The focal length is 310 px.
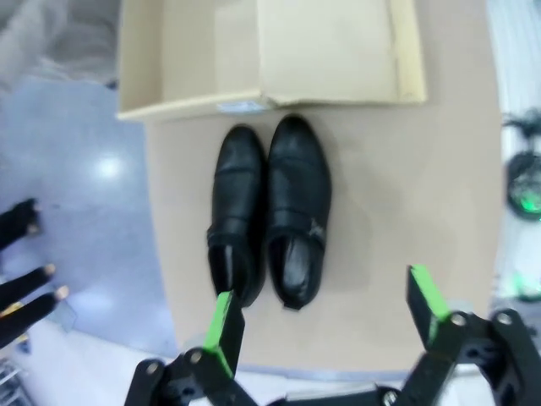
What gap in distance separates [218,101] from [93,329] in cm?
234.3

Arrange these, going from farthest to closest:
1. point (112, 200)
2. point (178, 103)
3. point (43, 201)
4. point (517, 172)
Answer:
point (43, 201), point (112, 200), point (517, 172), point (178, 103)

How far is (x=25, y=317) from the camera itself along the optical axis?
151.7cm

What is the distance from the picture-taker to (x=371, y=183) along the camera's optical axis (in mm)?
438

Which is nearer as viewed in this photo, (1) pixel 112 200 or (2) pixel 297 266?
(2) pixel 297 266

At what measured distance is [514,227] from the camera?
497mm

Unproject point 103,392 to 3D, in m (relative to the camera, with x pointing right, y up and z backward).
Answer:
(-1.534, -1.677, -2.138)

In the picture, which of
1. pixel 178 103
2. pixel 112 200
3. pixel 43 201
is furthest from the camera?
pixel 43 201

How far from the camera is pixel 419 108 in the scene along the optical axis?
40.1 cm

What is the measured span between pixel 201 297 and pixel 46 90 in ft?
6.800

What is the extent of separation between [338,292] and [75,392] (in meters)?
3.360

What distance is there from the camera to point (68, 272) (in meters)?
1.897

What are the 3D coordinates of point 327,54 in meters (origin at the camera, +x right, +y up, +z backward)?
(0.068, 0.189, -0.343)

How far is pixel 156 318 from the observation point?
1.747 m

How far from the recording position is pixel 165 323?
5.707 feet

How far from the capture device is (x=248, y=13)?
16.80 inches

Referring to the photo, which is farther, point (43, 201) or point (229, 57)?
point (43, 201)

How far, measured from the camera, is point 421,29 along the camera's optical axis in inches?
14.76

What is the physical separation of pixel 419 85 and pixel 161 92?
15.96 inches

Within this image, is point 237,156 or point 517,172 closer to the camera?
point 237,156

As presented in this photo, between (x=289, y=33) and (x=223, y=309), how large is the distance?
325 millimetres

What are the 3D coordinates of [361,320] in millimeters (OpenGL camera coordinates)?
(151, -190, -481)

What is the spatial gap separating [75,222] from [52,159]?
47.1 cm
